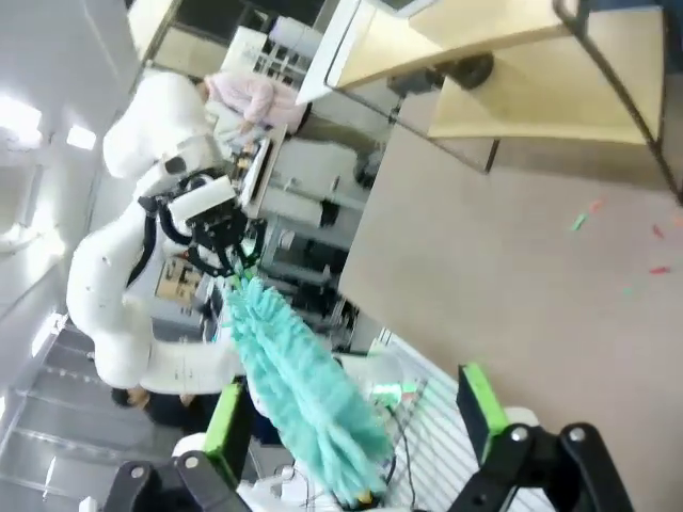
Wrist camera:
Operator: Is point column 168, row 298 at a shallower depth than point column 258, row 195? Reply YES or NO.
Robot: NO
Operator: What is the depth value of point column 142, row 41 in metres?
Robot: 4.06 meters
Operator: Guess how far point column 83, row 62 is from the lens. [metres]
Robot: 2.47 meters
Operator: how far point column 168, row 298 from point column 142, row 41
[metres]
Robot: 3.73 meters
